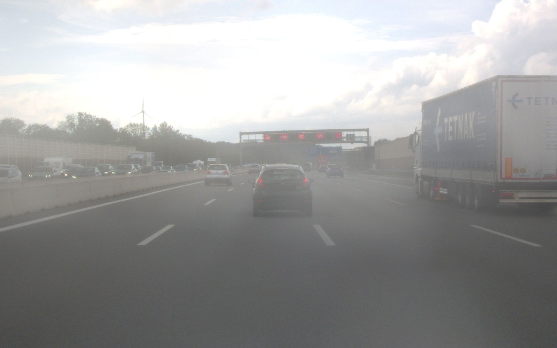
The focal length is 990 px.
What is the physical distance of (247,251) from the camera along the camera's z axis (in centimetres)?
1703

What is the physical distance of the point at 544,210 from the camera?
2714cm

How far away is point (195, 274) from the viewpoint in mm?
13410

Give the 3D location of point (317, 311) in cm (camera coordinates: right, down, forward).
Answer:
(41, 142, 1007)

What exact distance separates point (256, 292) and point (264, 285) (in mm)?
712

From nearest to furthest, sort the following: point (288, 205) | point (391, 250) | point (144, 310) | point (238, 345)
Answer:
point (238, 345)
point (144, 310)
point (391, 250)
point (288, 205)

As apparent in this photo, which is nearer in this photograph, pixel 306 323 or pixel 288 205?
pixel 306 323

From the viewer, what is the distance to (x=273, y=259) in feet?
51.6

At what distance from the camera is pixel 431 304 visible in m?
10.7

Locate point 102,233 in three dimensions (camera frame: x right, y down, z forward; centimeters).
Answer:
(-366, 133, 2097)

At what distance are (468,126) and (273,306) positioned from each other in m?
23.9

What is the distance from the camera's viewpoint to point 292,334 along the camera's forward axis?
872 cm

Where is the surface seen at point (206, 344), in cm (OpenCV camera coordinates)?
(-59, 144, 826)

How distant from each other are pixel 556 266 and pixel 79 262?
23.4ft

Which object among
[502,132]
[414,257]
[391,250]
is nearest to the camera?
[414,257]

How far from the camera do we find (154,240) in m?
19.1

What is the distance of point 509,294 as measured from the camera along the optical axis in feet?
37.5

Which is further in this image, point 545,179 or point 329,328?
point 545,179

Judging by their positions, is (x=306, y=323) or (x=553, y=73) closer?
(x=306, y=323)

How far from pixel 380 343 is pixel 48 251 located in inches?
395

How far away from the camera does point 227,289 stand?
39.3 feet

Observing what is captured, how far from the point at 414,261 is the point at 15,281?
606 centimetres

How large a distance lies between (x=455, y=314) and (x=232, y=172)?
5519 centimetres
